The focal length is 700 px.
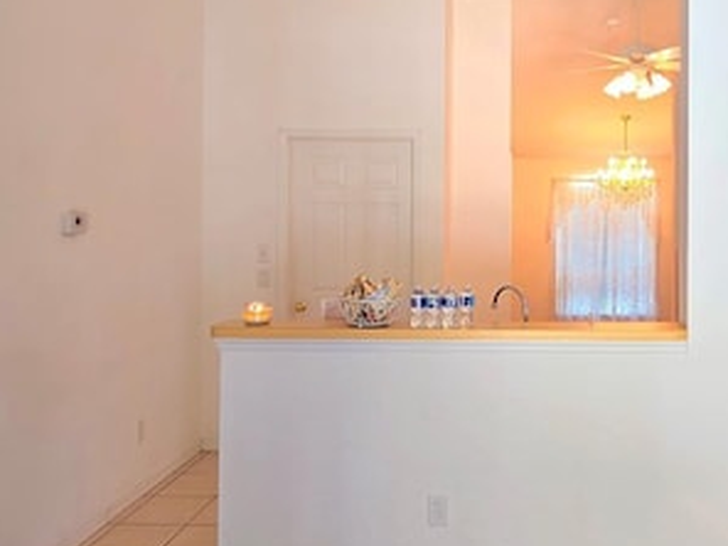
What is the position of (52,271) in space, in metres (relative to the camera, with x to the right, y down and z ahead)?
(-1.27, -0.02, 3.33)

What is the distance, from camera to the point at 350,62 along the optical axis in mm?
4522

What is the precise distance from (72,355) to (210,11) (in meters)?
2.35

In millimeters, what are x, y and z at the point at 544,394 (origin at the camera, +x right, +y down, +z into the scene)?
(711, 470, 2659)

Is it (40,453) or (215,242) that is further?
(215,242)

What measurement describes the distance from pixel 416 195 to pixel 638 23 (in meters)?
2.67

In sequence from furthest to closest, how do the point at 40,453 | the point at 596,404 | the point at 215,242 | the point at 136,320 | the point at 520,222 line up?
the point at 520,222 → the point at 215,242 → the point at 136,320 → the point at 40,453 → the point at 596,404

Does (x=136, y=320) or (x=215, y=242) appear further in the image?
(x=215, y=242)

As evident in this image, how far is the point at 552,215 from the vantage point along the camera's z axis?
8.70 meters

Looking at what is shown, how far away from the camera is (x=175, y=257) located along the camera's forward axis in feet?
14.5

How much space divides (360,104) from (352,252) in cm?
96

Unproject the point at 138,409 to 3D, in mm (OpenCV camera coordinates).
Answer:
(-1119, 699, 4048)

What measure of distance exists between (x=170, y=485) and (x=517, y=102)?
5173 mm

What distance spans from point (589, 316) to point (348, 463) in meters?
6.59

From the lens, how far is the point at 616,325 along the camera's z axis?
2.73 metres

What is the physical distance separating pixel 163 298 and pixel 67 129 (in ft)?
3.91

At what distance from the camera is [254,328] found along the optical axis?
2.90 metres

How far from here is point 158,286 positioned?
166 inches

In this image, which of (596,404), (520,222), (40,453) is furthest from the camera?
(520,222)

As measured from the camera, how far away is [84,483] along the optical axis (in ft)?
11.8

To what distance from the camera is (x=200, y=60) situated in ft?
15.2

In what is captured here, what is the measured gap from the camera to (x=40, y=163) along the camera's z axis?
10.6 ft

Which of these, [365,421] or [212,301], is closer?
[365,421]
